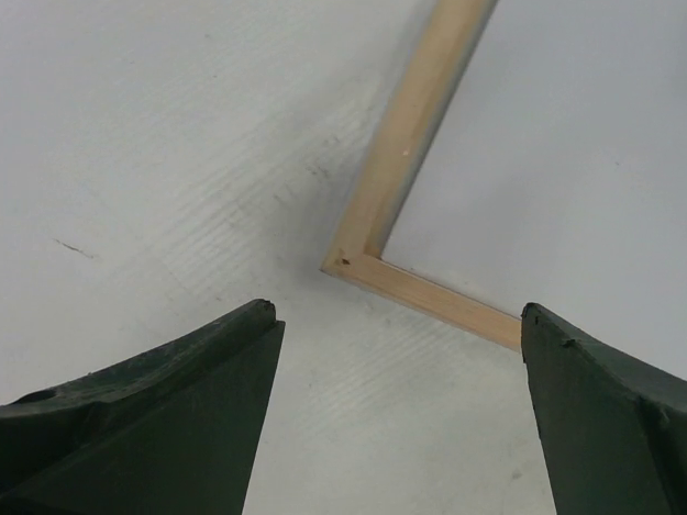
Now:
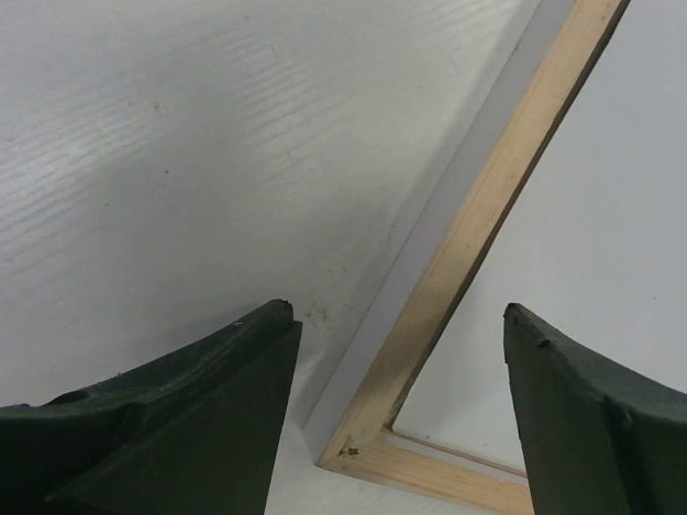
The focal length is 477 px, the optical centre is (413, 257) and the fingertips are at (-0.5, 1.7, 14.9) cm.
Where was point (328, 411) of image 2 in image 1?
[327, 231]
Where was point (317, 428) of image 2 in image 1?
[320, 244]
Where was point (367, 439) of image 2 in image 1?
[355, 254]
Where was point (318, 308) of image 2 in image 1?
[321, 169]
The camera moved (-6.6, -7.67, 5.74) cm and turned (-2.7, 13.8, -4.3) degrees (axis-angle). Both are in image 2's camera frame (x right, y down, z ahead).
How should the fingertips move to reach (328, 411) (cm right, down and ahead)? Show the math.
Same point in image 1: (327, 231)
Lens distortion: small
With the camera's turn undone = (327, 231) rotated by (2.7, -13.8, 4.3) degrees = (203, 194)
Shift in y = 194 - 411 = -217 px
Pixels from centre = 194 - 257 = -63 px
Depth = (focal length * move down - pixels from centre * move ahead) / shift = (477 * (-7.67) - (-63) * 5.74) / (-217) = (-3658.59 - (-361.62)) / (-217) = -3296.97 / (-217) = 15.2 cm
Right of the camera = (x - centre x) * depth / focal length = (328 - 413) * 15.2 / 477 = -2.7 cm
Down from the camera = (y - centre y) * depth / focal length = (411 - 257) * 15.2 / 477 = 4.9 cm
Offset = (right, down, depth) - fingertips = (-2.7, 4.9, 15.2) - (-0.5, 1.7, 14.9) = (-2.2, 3.2, 0.3) cm
Would closing now pinch that exact spot? no
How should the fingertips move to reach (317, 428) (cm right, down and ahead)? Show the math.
Same point in image 1: (320, 244)
Lens distortion: small
With the camera's turn undone = (320, 244) rotated by (2.7, -13.8, 4.3) degrees = (194, 207)
Shift in y = 207 - 428 = -221 px
Pixels from centre = 207 - 257 = -50 px
Depth = (focal length * move down - pixels from centre * move ahead) / shift = (477 * (-7.67) - (-50) * 5.74) / (-221) = (-3658.59 - (-287)) / (-221) = -3371.59 / (-221) = 15.3 cm
Right of the camera = (x - centre x) * depth / focal length = (317 - 413) * 15.3 / 477 = -3.1 cm
Down from the camera = (y - centre y) * depth / focal length = (428 - 257) * 15.3 / 477 = 5.5 cm
Offset = (right, down, depth) - fingertips = (-3.1, 5.5, 15.3) - (-0.5, 1.7, 14.9) = (-2.6, 3.8, 0.4) cm
Would closing now pinch that exact spot? no
